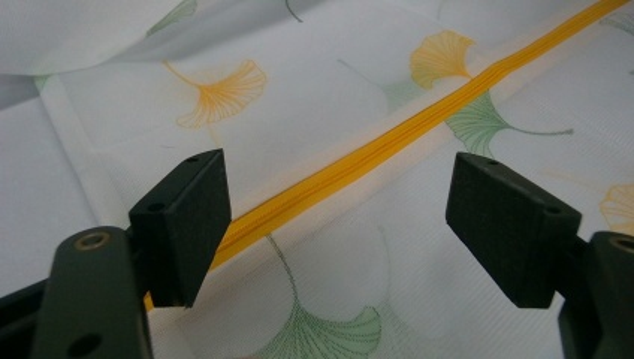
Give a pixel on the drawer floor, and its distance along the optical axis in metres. not found
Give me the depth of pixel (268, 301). approximately 0.119 m
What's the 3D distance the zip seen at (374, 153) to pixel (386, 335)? approximately 0.079 m
